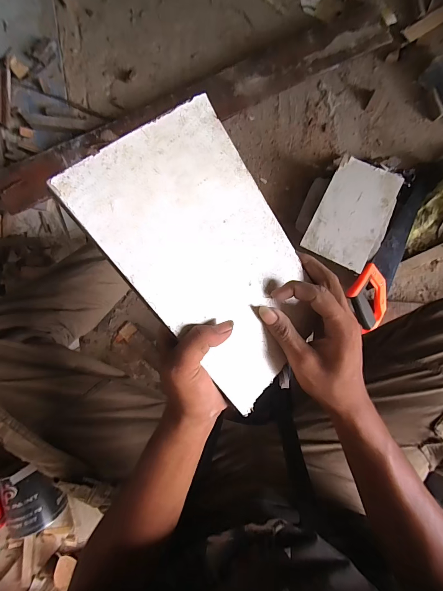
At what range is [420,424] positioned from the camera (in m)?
0.400

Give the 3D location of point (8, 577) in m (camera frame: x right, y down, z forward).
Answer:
(-0.485, 0.642, 0.676)

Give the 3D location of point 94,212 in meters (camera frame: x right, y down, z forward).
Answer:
(-0.089, -0.058, 0.210)

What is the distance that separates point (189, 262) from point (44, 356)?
0.951 feet

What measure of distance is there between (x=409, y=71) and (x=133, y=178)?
95.5 centimetres

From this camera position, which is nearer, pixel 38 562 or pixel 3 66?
pixel 38 562

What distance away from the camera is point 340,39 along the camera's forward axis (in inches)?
30.27

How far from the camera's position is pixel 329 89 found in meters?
0.796

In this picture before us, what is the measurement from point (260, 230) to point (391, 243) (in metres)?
0.558

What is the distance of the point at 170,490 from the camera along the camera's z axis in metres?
0.283

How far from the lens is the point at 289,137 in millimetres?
783

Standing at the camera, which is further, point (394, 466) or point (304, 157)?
point (304, 157)

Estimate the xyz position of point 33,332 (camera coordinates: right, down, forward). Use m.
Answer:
(-0.285, 0.056, 0.450)

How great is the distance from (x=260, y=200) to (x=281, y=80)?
66.9 centimetres

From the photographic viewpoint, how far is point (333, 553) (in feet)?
0.912

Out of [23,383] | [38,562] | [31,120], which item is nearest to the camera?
[23,383]

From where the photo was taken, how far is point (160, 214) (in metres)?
0.232

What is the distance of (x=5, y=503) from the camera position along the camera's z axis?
602 mm

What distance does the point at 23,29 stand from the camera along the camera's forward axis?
2.680 ft

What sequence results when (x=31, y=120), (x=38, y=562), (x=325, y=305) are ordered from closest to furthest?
(x=325, y=305) → (x=38, y=562) → (x=31, y=120)

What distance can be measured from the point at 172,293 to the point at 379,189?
2.116ft

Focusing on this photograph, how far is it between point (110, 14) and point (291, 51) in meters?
0.525

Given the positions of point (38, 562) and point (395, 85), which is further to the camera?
point (395, 85)
